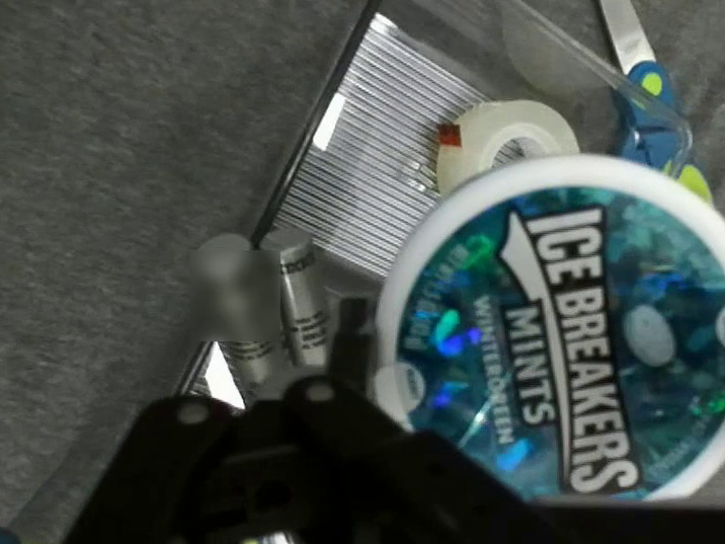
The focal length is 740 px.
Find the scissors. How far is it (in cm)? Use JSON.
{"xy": [631, 39], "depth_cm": 31.3}
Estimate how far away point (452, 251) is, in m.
0.142
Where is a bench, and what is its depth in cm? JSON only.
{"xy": [30, 140], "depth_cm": 23.4}
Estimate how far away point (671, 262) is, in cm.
14.1
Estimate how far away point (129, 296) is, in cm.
25.5
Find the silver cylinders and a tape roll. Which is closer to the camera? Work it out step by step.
Silver cylinders: at (301, 292), depth ≈ 19.9 cm
Tape roll: at (486, 135), depth ≈ 26.8 cm
Depths: 19.9 < 26.8
Closer to the camera: silver cylinders
